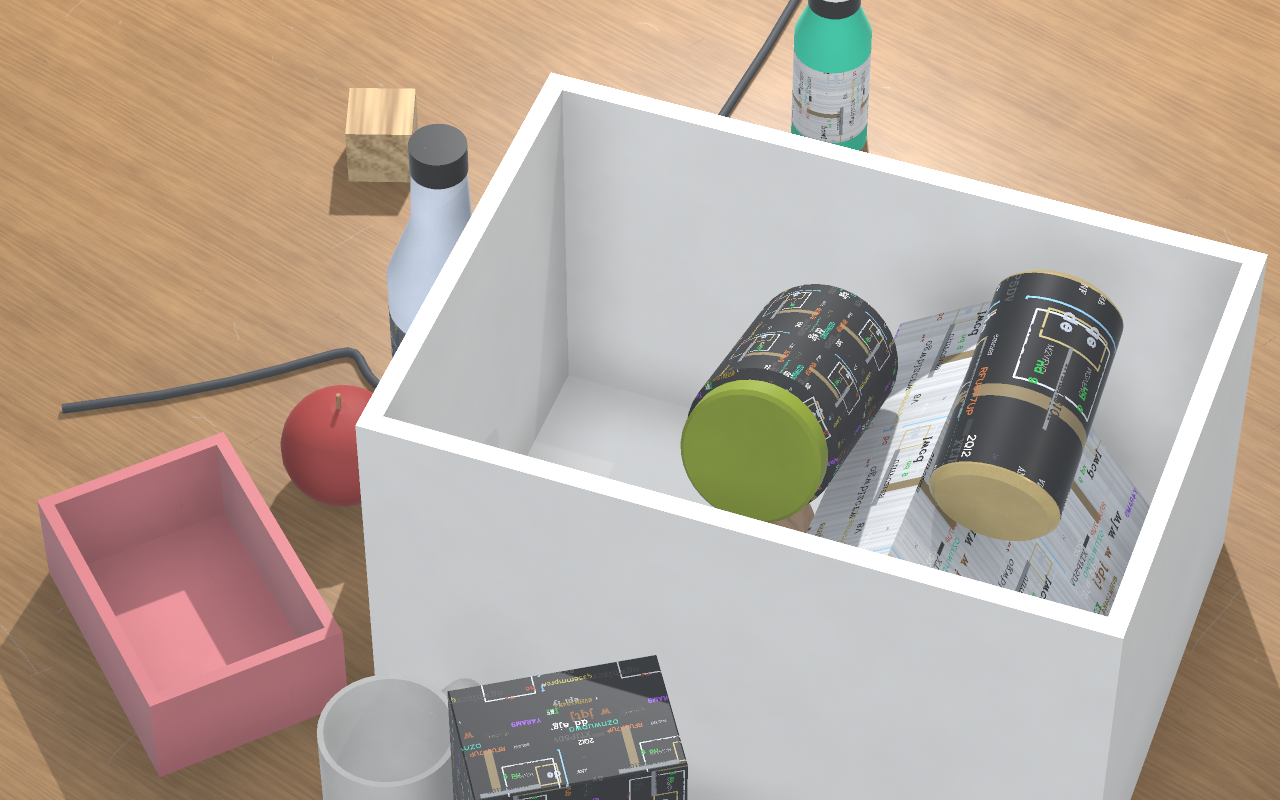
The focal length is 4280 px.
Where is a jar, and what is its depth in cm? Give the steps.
Position in the image: (789, 403)
Opposite edges: (724, 360), (853, 447)
Apparent span = sqrt((853 - 724)^2 + (447 - 360)^2) = 156 px
True span ≈ 7.5 cm
Distance = focal length * true span / apparent span = 4280 * 7.5 / 156 = 205.8 cm
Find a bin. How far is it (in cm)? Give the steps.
Position in the image: (193, 603)
Opposite edges: (124, 469), (267, 734)
Apparent span = sqrt((267 - 124)^2 + (734 - 469)^2) = 301 px
True span ≈ 16.3 cm
Distance = focal length * true span / apparent span = 4280 * 16.3 / 301 = 231.8 cm
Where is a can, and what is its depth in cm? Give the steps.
Position in the image: (1026, 405)
Opposite edges: (983, 534), (1069, 275)
Apparent span = sqrt((1069 - 983)^2 + (534 - 275)^2) = 273 px
True span ≈ 13.4 cm
Distance = focal length * true span / apparent span = 4280 * 13.4 / 273 = 210.1 cm
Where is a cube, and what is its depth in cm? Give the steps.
Position in the image: (380, 133)
Opposite edges: (381, 88), (381, 181)
Apparent span = 181 - 88 = 93 px
True span ≈ 5.3 cm
Distance = focal length * true span / apparent span = 4280 * 5.3 / 93 = 243.9 cm
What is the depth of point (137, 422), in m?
2.340
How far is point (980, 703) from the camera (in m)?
2.025
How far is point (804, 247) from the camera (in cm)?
221.8
